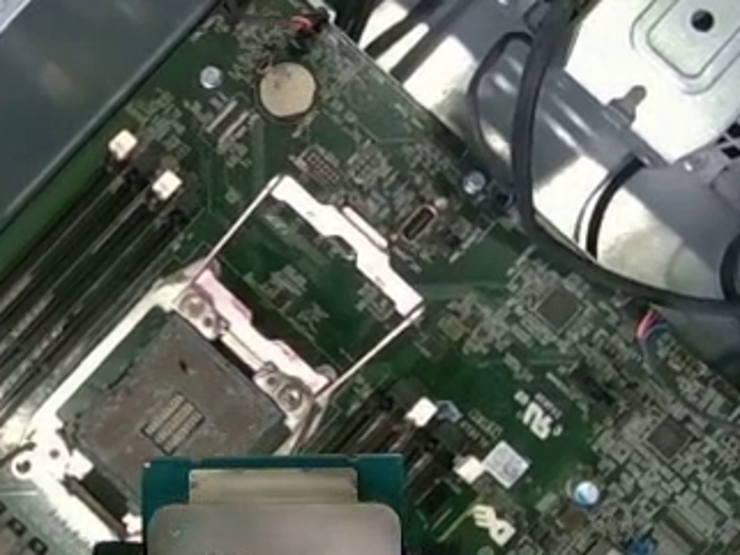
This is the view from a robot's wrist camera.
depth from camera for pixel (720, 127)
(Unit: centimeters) That's 26.0 cm.
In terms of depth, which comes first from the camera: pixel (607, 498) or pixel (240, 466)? Looks like pixel (240, 466).
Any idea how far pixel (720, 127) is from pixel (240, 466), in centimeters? The distance is about 16.8 cm.
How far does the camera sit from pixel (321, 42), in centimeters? It's roughly 32.7 cm from the lens.
